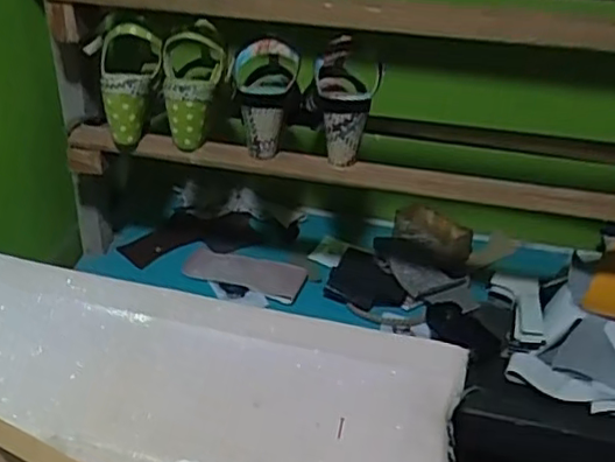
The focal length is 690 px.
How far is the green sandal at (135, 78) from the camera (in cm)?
86.3
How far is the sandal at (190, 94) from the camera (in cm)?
85.9
